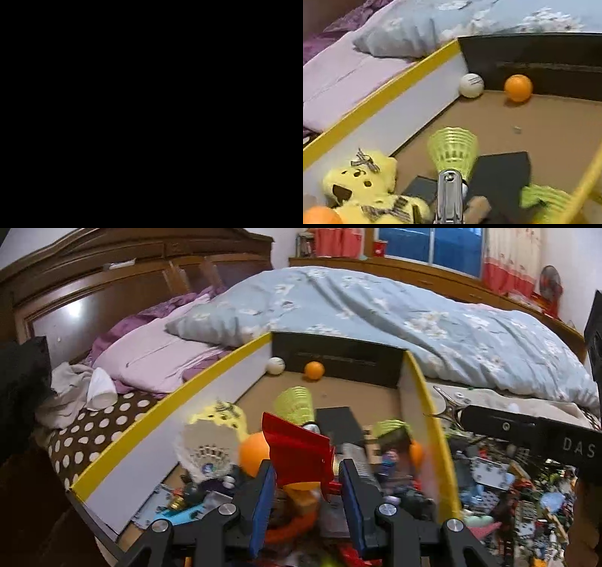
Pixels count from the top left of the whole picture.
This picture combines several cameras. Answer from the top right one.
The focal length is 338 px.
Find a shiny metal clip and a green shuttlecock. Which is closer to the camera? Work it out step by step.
Shiny metal clip: pixel (448, 216), depth ≈ 12.8 cm
Green shuttlecock: pixel (452, 149), depth ≈ 37.1 cm
Comparison: 12.8 < 37.1
Answer: shiny metal clip
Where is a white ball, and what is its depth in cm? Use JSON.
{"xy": [471, 85], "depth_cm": 52.9}
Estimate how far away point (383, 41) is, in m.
0.76
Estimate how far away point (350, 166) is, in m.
0.41
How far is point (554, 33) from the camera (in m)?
0.41
